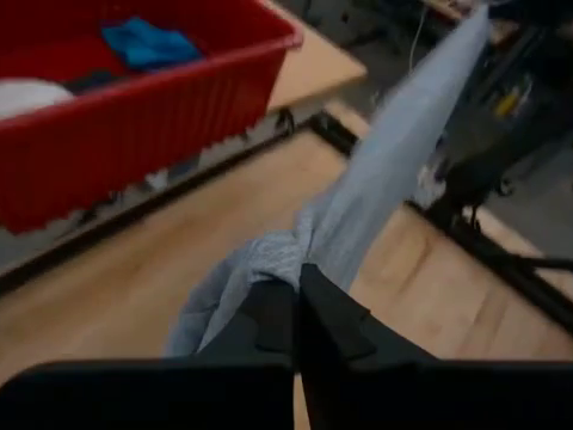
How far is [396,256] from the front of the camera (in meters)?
0.765

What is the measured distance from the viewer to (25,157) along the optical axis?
406mm

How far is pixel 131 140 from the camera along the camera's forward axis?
523mm

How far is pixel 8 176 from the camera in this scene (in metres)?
0.408

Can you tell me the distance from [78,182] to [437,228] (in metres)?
0.708

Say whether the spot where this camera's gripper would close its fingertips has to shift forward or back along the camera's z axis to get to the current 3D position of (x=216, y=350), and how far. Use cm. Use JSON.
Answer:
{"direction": "back", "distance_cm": 4.9}

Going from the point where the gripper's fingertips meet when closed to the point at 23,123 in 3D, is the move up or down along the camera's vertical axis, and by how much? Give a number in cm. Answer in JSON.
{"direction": "up", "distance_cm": 11.1}

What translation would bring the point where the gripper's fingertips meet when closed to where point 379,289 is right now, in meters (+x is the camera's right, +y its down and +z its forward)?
(0.159, 0.113, 0.584)

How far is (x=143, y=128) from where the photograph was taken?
20.58 inches

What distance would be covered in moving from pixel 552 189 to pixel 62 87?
322.4cm

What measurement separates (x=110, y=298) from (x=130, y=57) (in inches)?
19.47

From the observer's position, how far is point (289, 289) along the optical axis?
3.53 inches

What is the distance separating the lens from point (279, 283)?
93 mm

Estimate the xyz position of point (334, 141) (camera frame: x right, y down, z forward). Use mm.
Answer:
(115, -177, 940)

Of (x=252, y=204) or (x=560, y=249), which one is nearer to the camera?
(x=252, y=204)

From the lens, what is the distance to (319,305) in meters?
0.081

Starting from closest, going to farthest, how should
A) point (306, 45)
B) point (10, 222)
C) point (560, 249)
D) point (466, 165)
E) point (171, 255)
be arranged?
point (10, 222), point (171, 255), point (466, 165), point (306, 45), point (560, 249)

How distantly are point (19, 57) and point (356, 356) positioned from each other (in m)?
0.885

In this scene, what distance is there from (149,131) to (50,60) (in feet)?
1.227

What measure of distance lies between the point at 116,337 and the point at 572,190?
135.21 inches

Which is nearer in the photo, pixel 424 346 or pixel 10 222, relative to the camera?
pixel 10 222

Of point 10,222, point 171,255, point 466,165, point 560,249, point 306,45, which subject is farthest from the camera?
point 560,249

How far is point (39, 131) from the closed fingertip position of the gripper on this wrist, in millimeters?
394

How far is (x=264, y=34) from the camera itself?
0.732m

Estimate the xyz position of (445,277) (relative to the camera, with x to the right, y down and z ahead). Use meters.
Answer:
(0.311, 0.123, 0.770)

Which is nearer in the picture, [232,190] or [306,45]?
[232,190]

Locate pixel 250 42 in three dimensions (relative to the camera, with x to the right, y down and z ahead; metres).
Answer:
(-0.073, -0.339, 0.758)
